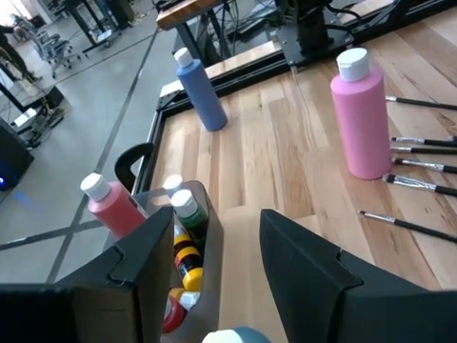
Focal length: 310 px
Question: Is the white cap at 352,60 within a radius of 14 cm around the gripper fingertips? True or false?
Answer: false

